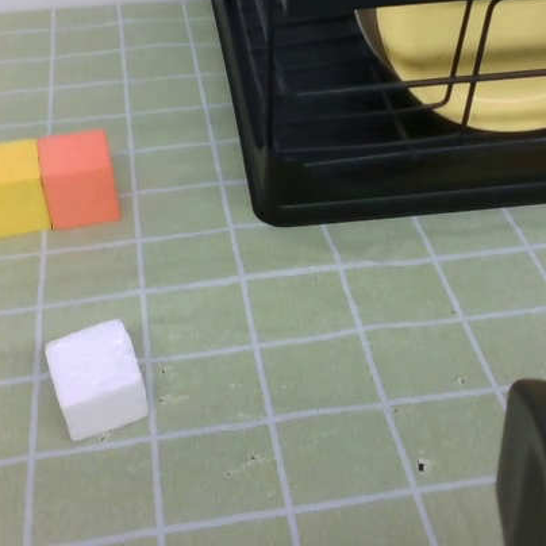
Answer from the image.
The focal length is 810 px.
<question>If someone blew on the white cube @ 96,376 from the side facing away from the middle of the photo, which way would it drift in the image, left or right?</question>
<answer>right</answer>
<question>Sharing only one half of the picture, right or left, which half would mostly show the white cube @ 96,376?</question>
<answer>left</answer>
